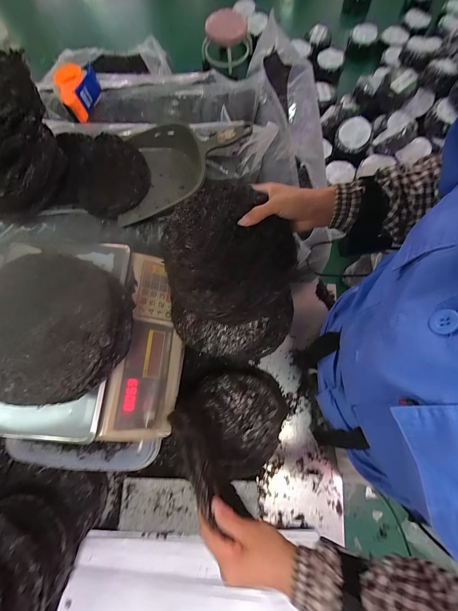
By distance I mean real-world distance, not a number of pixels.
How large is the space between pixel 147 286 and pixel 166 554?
546 millimetres

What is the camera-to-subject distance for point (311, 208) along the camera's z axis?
0.37 metres

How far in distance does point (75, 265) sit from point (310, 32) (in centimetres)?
240.7

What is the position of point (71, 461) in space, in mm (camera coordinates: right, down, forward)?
(-291, 288, 487)

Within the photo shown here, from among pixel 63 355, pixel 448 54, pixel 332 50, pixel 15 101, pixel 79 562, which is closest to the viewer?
pixel 63 355

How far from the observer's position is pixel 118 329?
0.37 meters

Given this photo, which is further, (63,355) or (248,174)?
(248,174)

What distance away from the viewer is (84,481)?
1.802 feet

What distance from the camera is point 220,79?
0.72 metres

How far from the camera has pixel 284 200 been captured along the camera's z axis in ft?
1.23

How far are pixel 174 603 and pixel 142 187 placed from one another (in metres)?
0.86

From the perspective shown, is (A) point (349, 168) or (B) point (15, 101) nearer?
(B) point (15, 101)

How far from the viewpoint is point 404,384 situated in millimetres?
190

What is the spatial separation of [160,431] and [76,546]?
30.5 centimetres

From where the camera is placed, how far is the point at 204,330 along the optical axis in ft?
1.57

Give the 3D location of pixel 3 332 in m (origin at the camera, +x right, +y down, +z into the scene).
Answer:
(-0.301, 0.036, 0.353)

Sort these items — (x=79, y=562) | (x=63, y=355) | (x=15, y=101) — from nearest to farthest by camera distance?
(x=63, y=355), (x=15, y=101), (x=79, y=562)

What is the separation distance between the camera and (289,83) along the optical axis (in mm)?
752

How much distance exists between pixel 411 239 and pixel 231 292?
0.23 meters

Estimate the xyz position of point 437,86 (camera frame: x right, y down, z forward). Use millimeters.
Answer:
(1070, -1124, 1353)

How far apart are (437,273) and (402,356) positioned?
66 millimetres

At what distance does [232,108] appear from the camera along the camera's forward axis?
79.5 cm

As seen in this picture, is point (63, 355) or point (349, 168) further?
point (349, 168)
